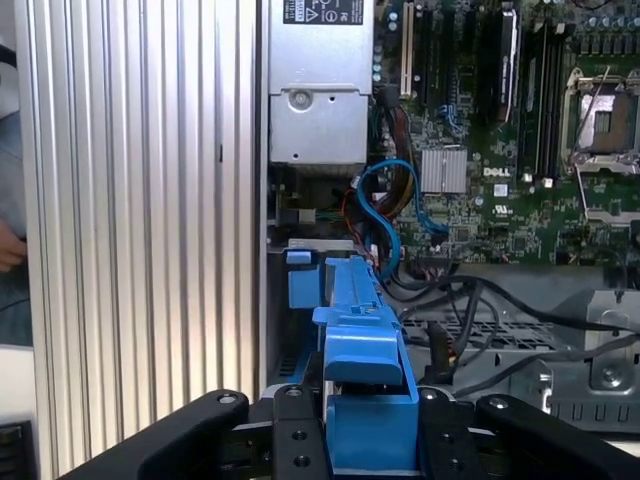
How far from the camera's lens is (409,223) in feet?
1.310

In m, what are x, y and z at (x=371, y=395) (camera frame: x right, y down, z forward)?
(0.013, 0.040, 0.103)

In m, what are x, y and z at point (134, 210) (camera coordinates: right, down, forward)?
(-0.204, -0.037, 0.430)

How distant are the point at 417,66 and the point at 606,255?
0.878 feet

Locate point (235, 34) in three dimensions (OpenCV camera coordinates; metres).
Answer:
(-0.090, -0.221, 0.413)

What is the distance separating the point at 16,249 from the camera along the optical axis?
2.038ft

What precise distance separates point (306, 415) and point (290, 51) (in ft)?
0.728

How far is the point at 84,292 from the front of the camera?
44.1 cm

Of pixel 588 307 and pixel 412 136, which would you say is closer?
pixel 588 307

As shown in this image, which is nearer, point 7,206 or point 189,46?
point 189,46

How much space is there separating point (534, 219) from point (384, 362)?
1.184 feet

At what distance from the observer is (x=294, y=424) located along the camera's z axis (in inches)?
3.69

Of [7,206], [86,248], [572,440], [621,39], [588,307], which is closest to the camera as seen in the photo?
[572,440]

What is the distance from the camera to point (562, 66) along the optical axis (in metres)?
0.372

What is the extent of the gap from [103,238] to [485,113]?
413 millimetres

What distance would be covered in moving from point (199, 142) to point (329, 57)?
0.223 m

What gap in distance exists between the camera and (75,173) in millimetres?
432

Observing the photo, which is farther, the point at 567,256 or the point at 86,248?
the point at 86,248

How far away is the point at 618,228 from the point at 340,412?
0.417 m

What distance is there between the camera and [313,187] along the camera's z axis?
0.390 metres

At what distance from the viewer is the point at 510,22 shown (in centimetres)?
31.1

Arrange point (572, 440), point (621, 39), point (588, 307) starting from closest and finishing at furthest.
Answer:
point (572, 440) < point (588, 307) < point (621, 39)

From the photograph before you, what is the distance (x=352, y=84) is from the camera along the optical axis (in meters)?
0.249
